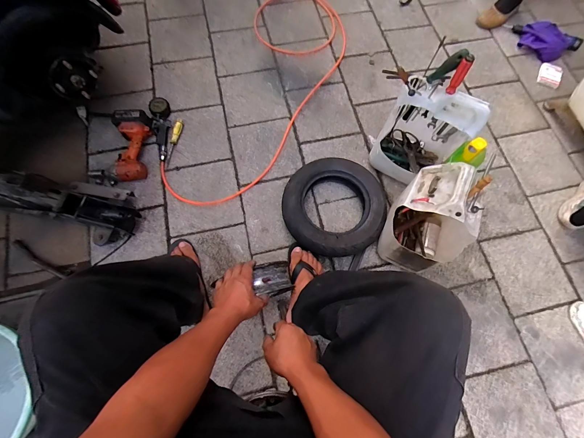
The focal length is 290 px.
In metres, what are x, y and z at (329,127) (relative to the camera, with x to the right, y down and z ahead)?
(0.140, -0.344, 1.077)

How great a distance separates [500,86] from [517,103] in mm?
99

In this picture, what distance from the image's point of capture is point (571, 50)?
120.4 centimetres

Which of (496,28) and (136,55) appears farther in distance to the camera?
(496,28)

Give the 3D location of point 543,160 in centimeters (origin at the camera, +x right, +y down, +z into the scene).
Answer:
(94.5, -22.0, 107.7)

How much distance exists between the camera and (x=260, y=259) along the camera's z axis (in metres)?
0.922

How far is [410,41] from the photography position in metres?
1.247

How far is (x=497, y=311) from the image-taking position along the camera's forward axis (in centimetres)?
89.5

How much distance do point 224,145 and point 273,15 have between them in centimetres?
66.9

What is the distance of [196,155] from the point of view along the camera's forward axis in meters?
0.998

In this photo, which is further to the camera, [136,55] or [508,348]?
[136,55]

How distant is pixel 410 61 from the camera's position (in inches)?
47.89

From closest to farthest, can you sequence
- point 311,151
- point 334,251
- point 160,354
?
point 160,354
point 334,251
point 311,151

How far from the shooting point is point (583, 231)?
0.976m

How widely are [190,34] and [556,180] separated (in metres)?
1.529

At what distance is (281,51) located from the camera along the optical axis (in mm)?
1185

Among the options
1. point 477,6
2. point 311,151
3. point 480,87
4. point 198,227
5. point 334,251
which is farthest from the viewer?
point 477,6

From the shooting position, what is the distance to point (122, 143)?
3.332 ft

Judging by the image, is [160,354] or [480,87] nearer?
[160,354]

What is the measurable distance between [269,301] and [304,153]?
1.743 feet

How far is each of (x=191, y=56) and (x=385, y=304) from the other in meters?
1.182

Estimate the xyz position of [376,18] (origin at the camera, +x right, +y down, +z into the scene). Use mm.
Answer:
(374, -884, 1265)

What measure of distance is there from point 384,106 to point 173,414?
3.713 ft
